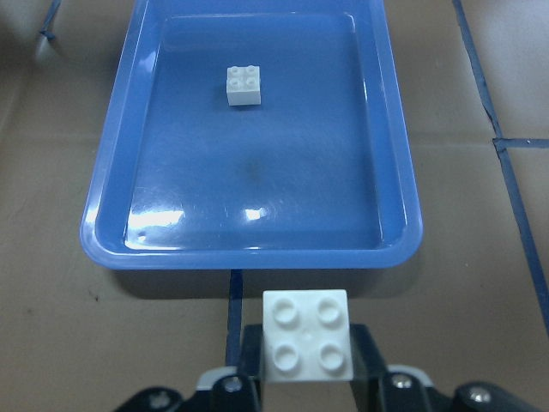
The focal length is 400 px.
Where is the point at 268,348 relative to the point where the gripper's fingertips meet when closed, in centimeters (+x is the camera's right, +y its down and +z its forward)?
(-1.4, -0.6, -1.5)

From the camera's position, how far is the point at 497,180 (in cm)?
35.3

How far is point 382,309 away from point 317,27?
1.027 feet

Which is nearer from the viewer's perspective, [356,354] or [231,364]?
[356,354]

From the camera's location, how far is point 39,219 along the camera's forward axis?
347mm

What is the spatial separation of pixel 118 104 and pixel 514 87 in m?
0.39

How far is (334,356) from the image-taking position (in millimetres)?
144

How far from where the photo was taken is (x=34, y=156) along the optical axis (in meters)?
0.38

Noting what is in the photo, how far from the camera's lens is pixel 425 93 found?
0.40m

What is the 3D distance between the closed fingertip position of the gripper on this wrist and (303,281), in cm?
15.7

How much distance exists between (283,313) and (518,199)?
0.941 ft

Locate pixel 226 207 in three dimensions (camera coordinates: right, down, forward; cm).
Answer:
(-4.4, 0.1, 34.7)

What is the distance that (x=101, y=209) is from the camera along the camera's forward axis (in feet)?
1.05

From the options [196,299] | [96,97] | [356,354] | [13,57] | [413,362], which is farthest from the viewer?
[13,57]

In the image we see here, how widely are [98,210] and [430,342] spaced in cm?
27.3

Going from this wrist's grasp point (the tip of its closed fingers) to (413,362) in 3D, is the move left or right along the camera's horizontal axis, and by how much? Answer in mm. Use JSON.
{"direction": "right", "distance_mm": 87}

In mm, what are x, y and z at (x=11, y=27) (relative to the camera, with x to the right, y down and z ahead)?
(-309, -209, 461)

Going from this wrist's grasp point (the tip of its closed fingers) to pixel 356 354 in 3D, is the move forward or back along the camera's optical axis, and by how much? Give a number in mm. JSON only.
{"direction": "back", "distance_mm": 20}

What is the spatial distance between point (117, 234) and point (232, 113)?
0.16m

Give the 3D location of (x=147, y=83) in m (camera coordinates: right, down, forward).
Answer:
(-0.132, -0.126, 0.411)

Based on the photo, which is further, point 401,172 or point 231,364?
point 401,172

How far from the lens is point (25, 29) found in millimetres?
458

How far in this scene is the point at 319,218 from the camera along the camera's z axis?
0.34m

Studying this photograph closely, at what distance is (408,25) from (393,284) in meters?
0.30

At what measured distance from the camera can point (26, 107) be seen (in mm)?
405

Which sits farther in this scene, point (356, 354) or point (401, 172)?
point (401, 172)

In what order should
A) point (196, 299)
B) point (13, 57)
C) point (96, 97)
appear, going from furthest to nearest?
point (13, 57) > point (96, 97) > point (196, 299)
